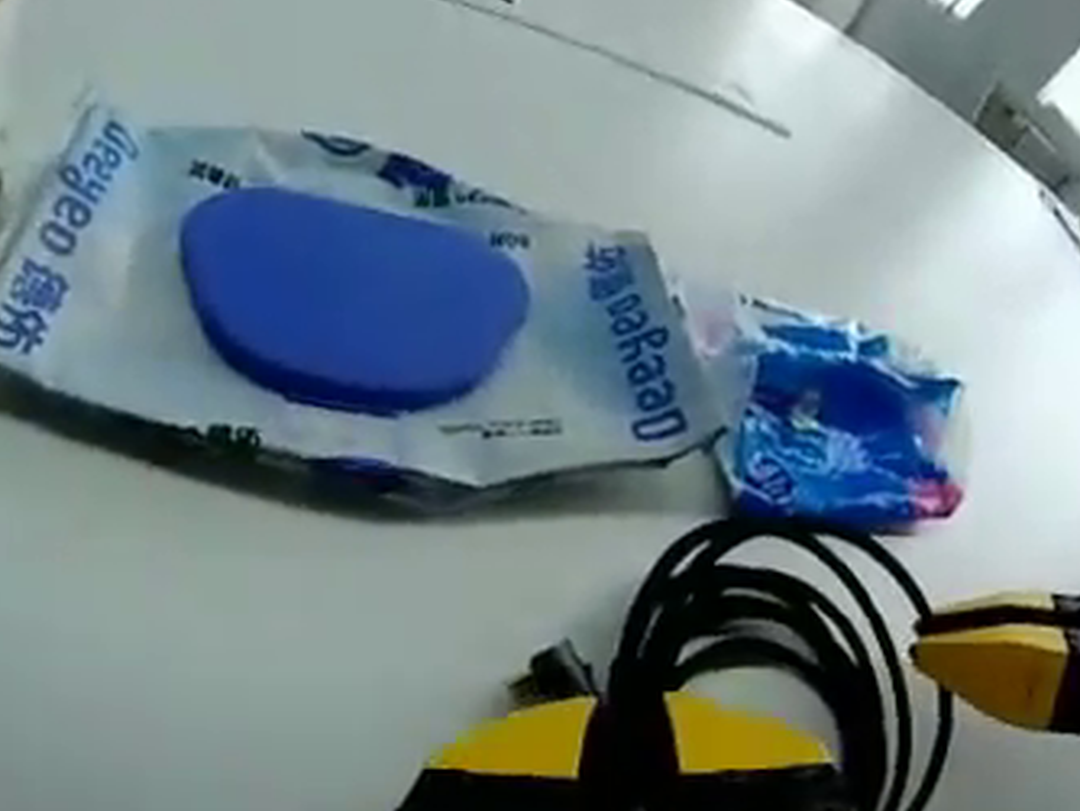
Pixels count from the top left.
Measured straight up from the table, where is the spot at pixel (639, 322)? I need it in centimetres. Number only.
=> 2.4
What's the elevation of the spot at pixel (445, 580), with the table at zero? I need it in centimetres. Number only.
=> 0.0
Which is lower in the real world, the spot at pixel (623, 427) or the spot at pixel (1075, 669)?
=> spot at pixel (623, 427)
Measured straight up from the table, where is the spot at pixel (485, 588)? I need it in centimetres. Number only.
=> 0.0
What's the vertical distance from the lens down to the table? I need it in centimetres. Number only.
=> 15.3
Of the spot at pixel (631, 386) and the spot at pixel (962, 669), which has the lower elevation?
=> spot at pixel (631, 386)
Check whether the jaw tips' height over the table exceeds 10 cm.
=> no
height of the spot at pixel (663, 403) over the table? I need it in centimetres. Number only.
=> 2.4
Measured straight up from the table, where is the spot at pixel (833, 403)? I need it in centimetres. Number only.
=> 1.6
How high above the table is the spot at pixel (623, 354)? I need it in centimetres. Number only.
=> 1.9
